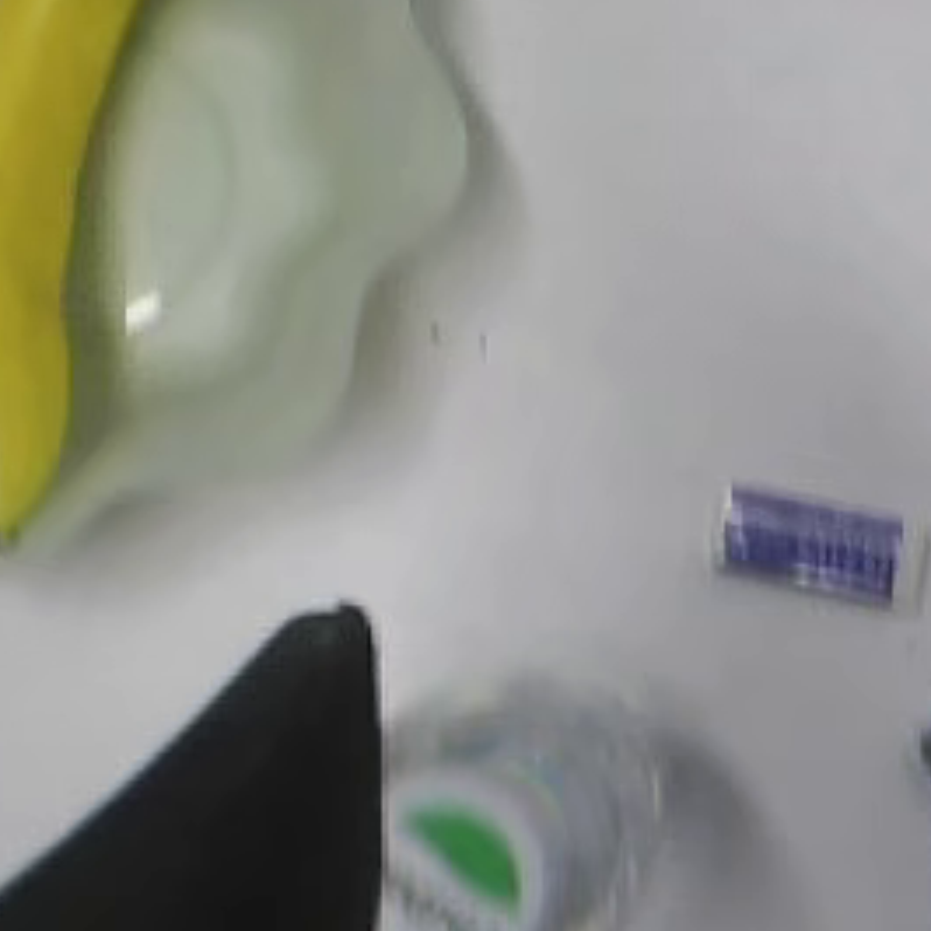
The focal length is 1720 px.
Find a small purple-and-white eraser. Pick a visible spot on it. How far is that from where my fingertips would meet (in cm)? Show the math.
Where the fingertips would meet: pixel (660, 775), depth ≈ 12.0 cm
Small purple-and-white eraser: pixel (827, 540), depth ≈ 42.5 cm
Forward = object depth − fingertip depth = 42.5 − 12.0 = 30.5 cm
Right of the fingertips ≈ 4.8 cm
Down from the fingertips ≈ 3.2 cm
Straight-line distance = √(forward² + right² + down²) = √(30.5² + 4.8² + 3.2²) = 31.0 cm
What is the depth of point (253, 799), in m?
0.090
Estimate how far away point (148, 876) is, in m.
0.083
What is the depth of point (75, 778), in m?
0.418
